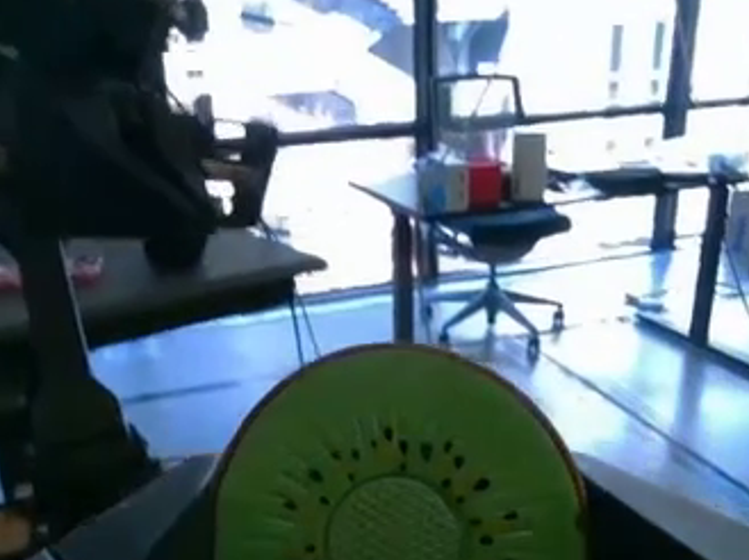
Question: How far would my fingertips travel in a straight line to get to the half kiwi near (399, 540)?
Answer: about 2.0 cm

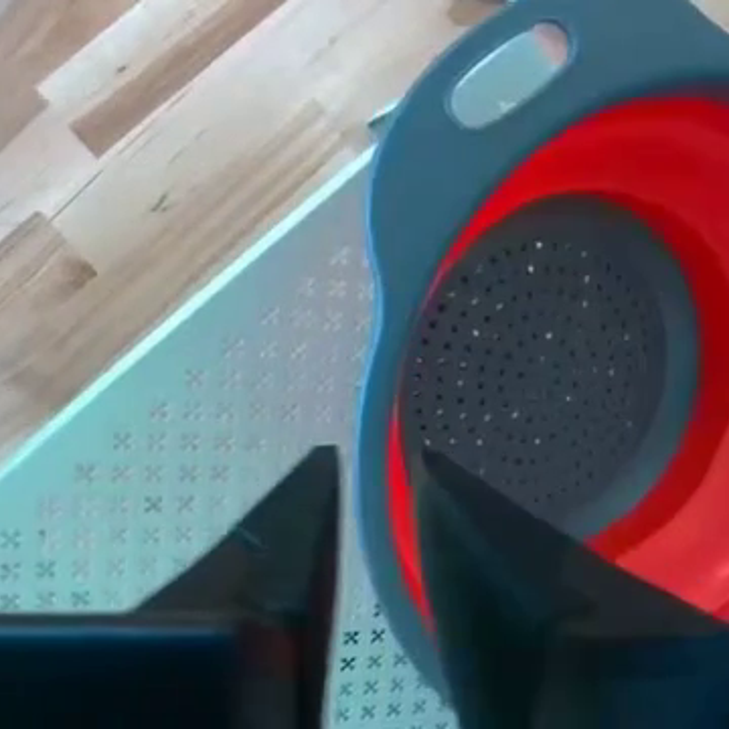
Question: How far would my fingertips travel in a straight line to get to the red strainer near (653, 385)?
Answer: about 20.4 cm

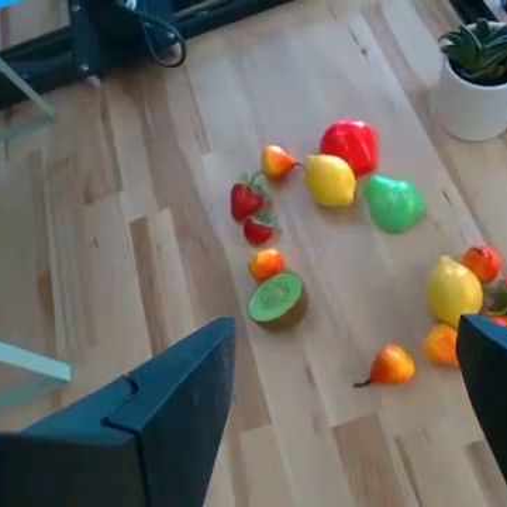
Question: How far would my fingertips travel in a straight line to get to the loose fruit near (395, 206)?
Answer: about 30.9 cm

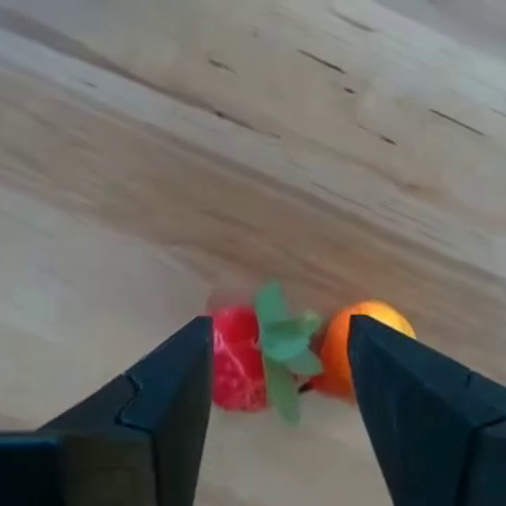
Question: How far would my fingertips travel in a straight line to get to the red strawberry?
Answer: about 2.9 cm

